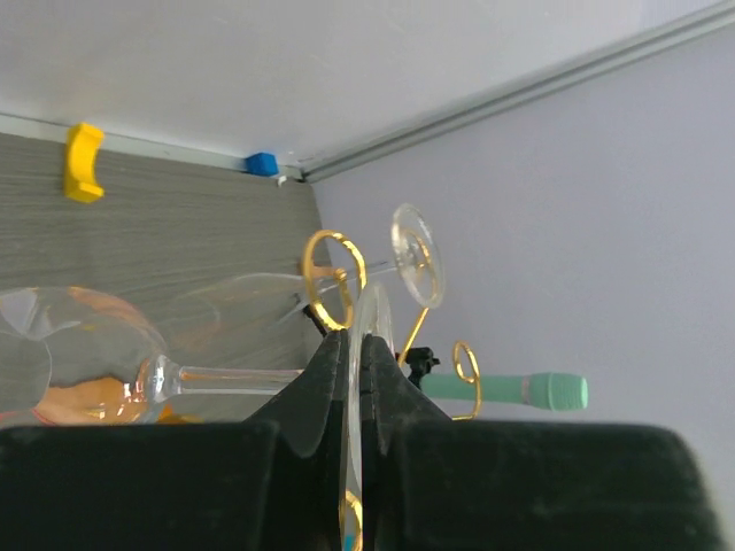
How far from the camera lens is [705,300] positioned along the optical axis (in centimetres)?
75.6

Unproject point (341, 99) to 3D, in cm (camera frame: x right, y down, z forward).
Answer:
(-3.5, -23.8, 66.8)

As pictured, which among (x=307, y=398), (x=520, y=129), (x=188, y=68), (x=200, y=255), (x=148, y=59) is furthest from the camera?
(x=520, y=129)

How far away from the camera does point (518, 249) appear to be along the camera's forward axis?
0.85 metres

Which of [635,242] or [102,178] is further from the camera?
[635,242]

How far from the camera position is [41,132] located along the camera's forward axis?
1.566 ft

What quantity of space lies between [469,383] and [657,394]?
37.4 centimetres

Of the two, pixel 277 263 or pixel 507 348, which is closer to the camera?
pixel 277 263

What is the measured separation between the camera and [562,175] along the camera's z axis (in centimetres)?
81.5

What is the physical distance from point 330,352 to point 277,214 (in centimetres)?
73.0

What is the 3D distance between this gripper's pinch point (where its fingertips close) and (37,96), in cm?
46.2

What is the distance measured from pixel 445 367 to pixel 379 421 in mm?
869

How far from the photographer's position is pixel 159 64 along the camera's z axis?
0.46 metres

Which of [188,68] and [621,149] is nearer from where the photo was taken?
[188,68]

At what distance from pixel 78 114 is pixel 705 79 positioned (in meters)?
0.83

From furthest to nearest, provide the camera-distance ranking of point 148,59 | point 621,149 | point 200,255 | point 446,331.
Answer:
1. point 446,331
2. point 621,149
3. point 200,255
4. point 148,59

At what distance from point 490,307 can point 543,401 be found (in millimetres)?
309

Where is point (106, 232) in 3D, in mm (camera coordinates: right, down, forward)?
(-276, -45, 517)

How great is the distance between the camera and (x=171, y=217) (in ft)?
1.99

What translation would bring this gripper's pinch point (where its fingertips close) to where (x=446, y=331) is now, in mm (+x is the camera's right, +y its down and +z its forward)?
(149, 84, 766)

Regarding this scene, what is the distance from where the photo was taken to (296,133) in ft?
2.48

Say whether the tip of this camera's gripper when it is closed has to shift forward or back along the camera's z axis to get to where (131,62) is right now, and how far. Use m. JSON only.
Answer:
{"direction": "forward", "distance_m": 0.293}

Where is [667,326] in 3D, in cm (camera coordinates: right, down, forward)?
(47.0, 8.0, 77.8)

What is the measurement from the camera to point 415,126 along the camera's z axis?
86.9 cm

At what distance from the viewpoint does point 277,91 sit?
0.59 metres

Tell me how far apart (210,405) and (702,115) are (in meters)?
0.80

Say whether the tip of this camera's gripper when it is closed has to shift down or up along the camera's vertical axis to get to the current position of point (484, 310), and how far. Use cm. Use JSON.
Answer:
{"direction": "down", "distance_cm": 4.4}
